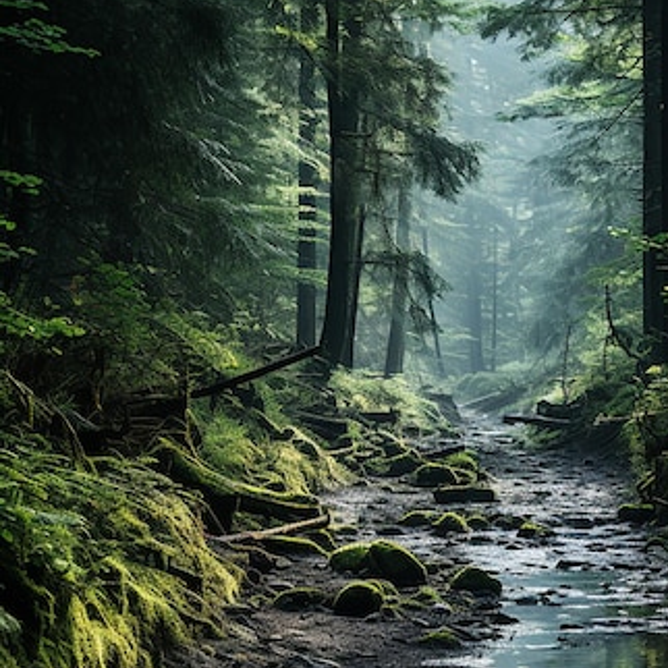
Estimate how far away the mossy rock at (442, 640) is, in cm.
999.2
